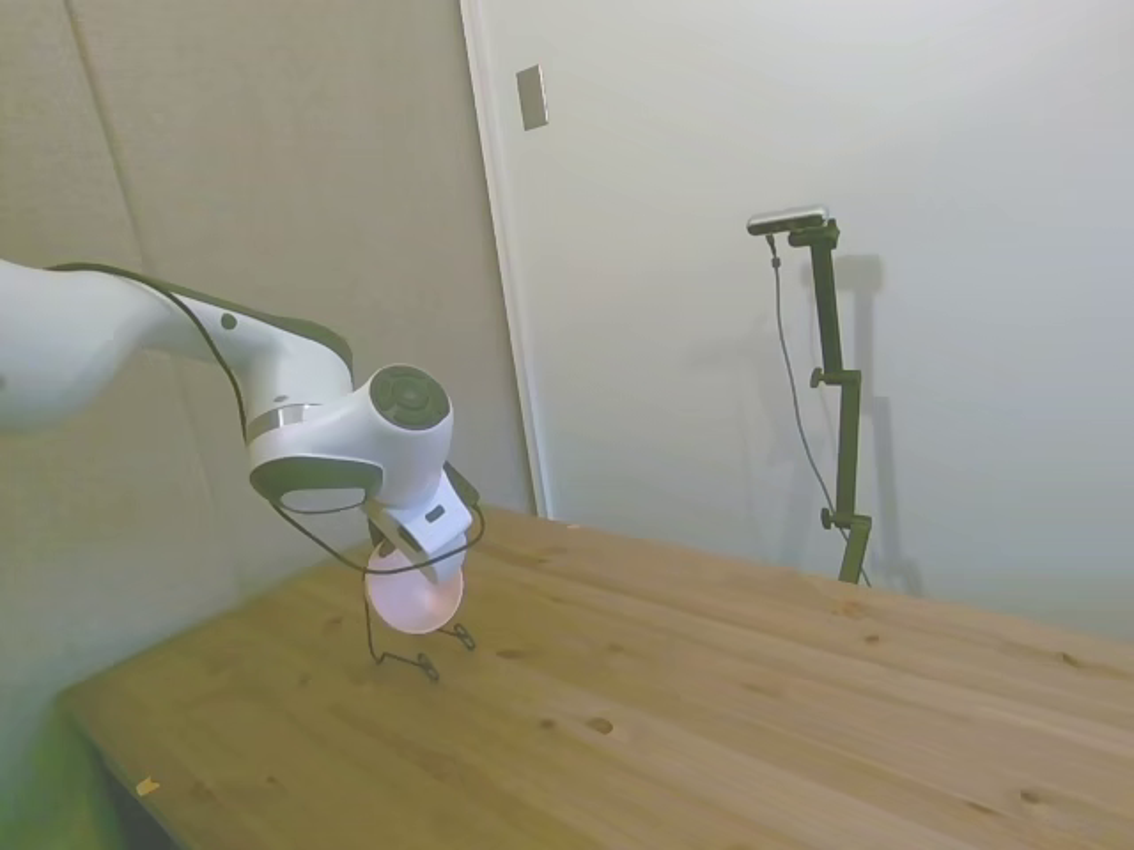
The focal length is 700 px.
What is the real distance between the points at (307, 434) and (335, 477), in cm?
4.2
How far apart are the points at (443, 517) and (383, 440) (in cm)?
14.9
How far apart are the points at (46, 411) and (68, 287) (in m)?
0.083
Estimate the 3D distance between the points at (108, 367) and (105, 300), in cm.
5.0
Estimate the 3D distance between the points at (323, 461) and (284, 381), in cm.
8.5
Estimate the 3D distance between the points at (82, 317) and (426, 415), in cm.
24.8
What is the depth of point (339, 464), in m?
0.589
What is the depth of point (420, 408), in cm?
59.5
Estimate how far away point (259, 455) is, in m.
0.581
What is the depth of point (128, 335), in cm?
48.4
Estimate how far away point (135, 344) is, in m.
0.499
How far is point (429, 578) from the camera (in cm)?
75.7
